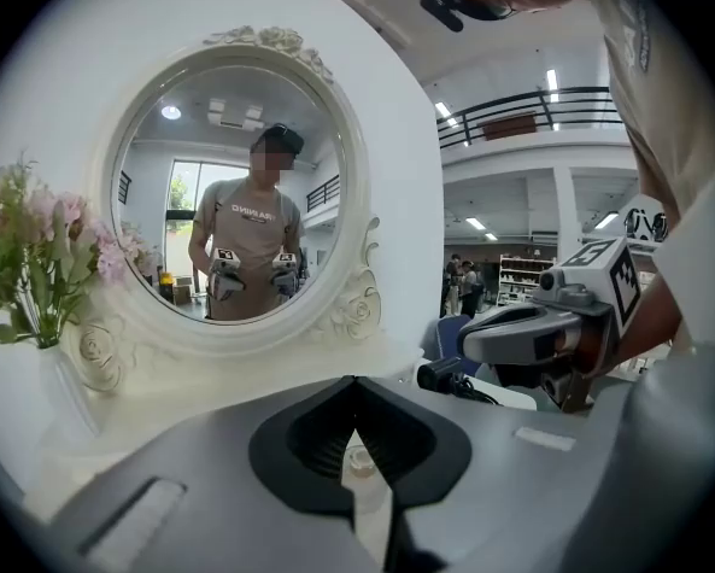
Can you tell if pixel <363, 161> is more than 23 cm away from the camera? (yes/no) yes
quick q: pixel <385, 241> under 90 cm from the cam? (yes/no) yes
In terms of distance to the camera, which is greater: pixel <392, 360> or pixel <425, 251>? pixel <425, 251>
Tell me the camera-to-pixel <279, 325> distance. 30.5 cm
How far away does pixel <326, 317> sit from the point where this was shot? 37.9 cm
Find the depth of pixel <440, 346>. 71.7 cm
